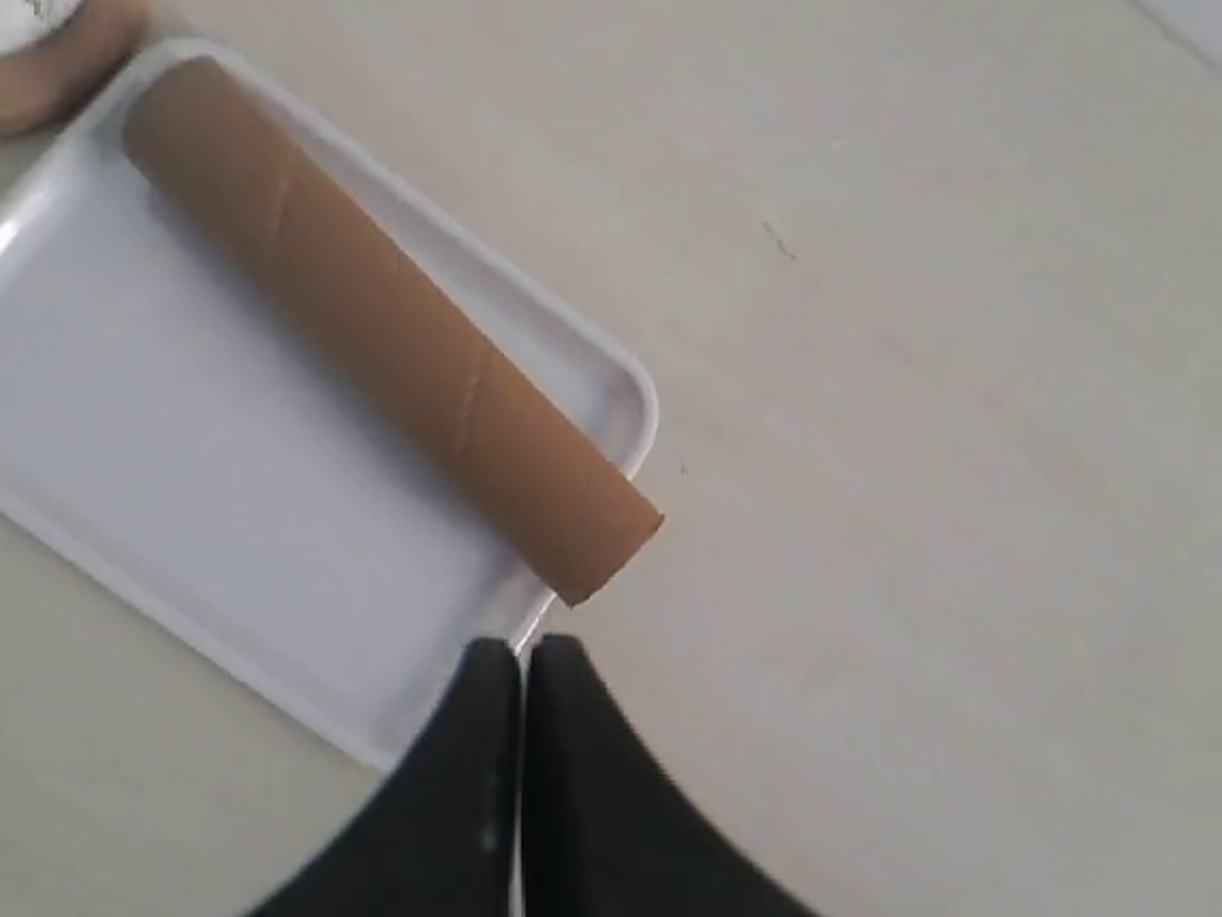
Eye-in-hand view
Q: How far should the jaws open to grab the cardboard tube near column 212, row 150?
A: 0.046 m.
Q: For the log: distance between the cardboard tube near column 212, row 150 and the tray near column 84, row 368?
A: 0.101 m.
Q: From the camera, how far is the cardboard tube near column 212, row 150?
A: 0.385 m.
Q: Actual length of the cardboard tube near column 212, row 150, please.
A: 0.242 m.
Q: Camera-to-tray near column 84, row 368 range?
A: 0.412 m.
